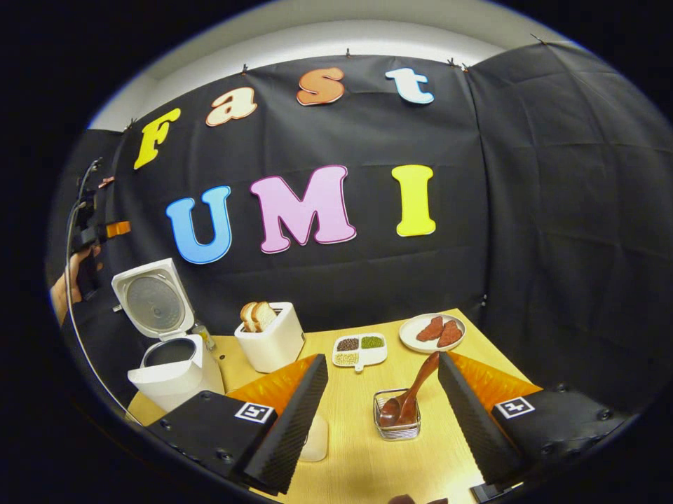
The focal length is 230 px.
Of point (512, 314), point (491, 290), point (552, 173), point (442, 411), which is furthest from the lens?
point (491, 290)

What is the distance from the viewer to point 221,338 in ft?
2.62

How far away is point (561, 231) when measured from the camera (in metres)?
0.48

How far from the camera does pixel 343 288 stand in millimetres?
843

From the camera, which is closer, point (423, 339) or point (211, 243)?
point (423, 339)

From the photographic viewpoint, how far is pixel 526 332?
645 mm

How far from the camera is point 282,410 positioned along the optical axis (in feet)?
0.25

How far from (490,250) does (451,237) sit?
23.1cm

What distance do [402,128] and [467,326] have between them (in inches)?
33.37

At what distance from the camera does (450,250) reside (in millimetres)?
820

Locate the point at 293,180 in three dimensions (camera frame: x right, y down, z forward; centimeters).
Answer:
(-16.5, -29.2, 77.2)

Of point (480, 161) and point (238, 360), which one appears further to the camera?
point (480, 161)

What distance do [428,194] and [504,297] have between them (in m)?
0.62

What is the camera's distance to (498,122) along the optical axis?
0.62 metres

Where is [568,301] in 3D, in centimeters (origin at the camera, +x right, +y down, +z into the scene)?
(81.5, 20.5, 45.8)

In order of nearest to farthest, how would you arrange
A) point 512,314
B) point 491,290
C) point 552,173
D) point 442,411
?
1. point 442,411
2. point 552,173
3. point 512,314
4. point 491,290

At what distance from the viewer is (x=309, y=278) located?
32.97 inches

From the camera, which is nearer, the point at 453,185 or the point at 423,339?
the point at 423,339

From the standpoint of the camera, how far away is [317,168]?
764 mm

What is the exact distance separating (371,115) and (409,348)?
937 mm

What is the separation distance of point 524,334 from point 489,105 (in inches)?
47.83

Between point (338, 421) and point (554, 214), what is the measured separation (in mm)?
975

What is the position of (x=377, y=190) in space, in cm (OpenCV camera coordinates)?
(14.2, -25.6, 77.8)
